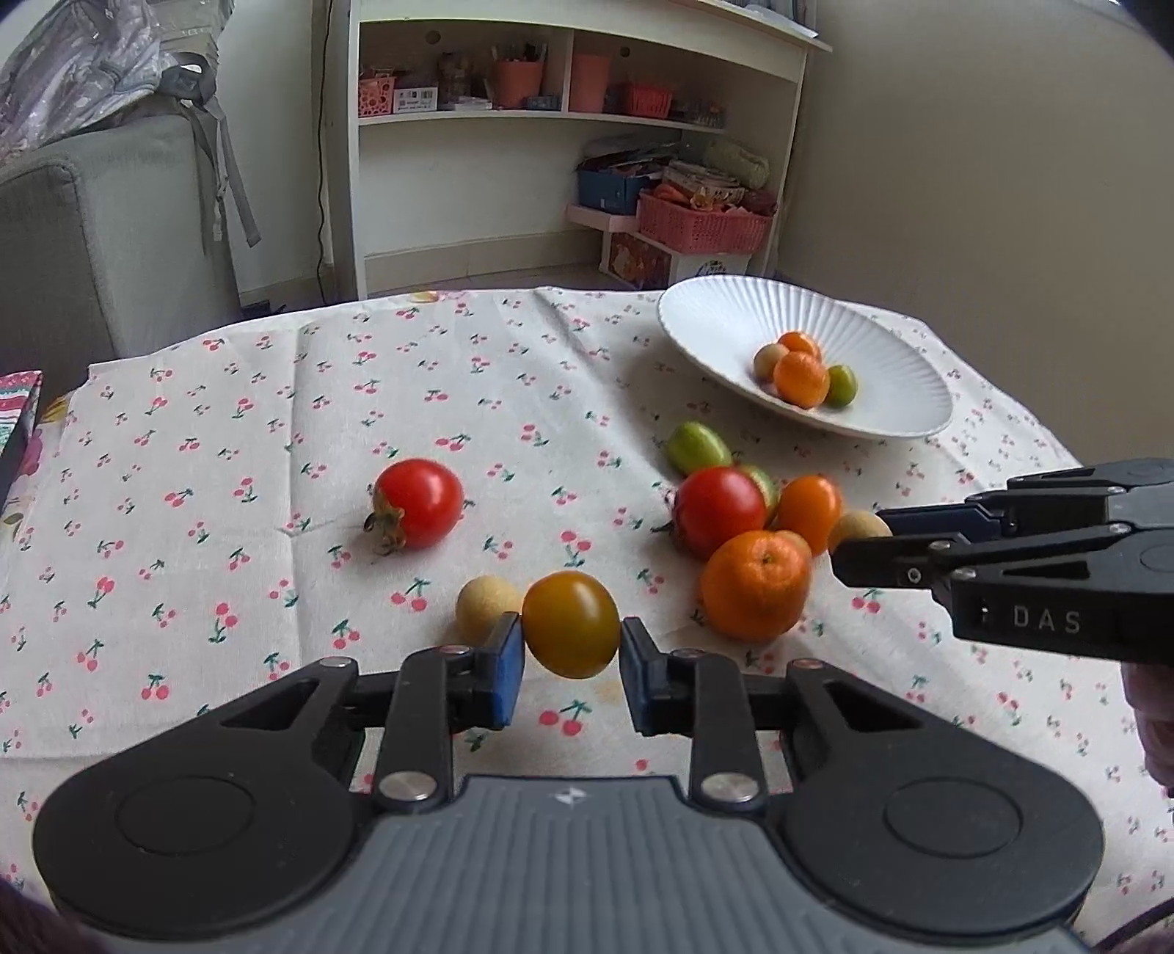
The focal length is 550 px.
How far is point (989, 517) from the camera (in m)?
0.159
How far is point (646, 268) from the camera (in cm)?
125.2
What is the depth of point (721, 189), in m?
1.047
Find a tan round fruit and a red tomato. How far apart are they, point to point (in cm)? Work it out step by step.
Tan round fruit: at (483, 597), depth ≈ 18.6 cm
Red tomato: at (719, 505), depth ≈ 21.8 cm
Offset in the image plane ≈ 9.6 cm
Depth offset = 21.8 - 18.6 = 3.2 cm
Distance = sqrt(offset in the image plane^2 + depth offset^2) = sqrt(9.6^2 + 3.2^2) = 10.1 cm
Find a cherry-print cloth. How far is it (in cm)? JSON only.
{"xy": [185, 551], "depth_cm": 20.6}
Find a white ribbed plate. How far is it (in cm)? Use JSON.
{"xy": [719, 319], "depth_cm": 36.9}
